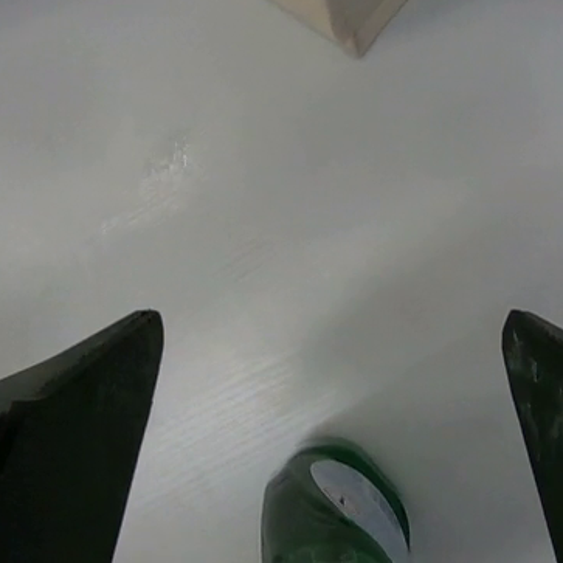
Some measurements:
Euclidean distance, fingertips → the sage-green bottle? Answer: 12.9 centimetres.
